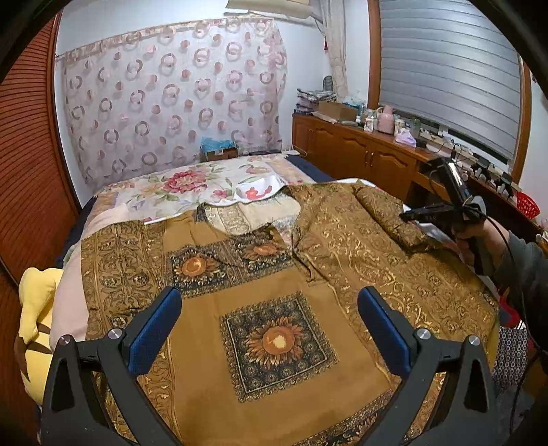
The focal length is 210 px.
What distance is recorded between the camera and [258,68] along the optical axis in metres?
1.579

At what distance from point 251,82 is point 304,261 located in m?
2.011

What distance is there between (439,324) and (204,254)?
0.320 m

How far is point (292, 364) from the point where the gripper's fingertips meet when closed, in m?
0.095

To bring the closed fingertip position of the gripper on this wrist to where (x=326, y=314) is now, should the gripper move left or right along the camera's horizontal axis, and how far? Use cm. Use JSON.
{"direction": "right", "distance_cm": 6.1}

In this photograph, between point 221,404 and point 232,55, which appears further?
point 232,55

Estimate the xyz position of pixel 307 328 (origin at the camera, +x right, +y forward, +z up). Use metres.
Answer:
(0.038, 0.194, -0.097)

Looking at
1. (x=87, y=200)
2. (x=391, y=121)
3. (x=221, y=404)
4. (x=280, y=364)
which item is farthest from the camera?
(x=87, y=200)

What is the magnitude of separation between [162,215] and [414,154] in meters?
1.421

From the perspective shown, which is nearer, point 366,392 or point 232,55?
point 366,392

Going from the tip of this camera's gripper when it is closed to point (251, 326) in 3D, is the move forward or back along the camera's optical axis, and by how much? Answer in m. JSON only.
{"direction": "forward", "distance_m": 0.066}

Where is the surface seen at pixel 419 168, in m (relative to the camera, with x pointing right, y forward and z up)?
(0.916, 1.016, 0.382)

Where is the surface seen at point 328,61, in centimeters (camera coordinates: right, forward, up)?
(63.5, 165.9, 180.5)

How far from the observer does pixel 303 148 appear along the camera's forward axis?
2069 millimetres

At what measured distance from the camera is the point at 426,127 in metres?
1.167

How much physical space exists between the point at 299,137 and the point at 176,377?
2254mm

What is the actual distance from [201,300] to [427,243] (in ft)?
1.106

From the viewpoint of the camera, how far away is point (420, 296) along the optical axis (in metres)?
0.212

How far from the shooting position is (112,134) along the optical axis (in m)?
1.367

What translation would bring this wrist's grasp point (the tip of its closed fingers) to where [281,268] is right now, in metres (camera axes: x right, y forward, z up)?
(0.016, 0.128, -0.011)

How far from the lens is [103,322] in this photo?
15.2cm

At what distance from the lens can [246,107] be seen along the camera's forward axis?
1.787m

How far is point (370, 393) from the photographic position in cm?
13.1

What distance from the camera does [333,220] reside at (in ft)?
1.132

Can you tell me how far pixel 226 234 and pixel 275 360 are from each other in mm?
196

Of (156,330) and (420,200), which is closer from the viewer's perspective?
(156,330)

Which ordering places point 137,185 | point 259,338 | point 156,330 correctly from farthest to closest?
point 137,185 > point 259,338 > point 156,330
